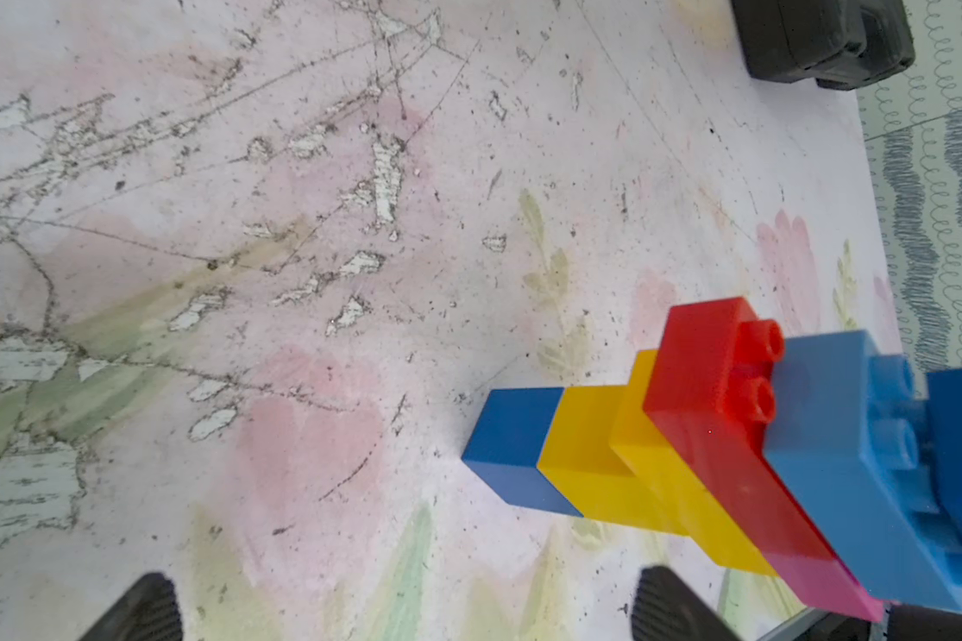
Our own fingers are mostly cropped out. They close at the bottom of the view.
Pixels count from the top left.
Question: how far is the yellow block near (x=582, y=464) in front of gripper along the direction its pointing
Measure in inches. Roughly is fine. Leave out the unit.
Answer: 3

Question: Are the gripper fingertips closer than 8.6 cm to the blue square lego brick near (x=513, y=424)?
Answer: no

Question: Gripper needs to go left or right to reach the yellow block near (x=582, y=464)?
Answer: right

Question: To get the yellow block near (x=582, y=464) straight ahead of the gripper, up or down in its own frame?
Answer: down

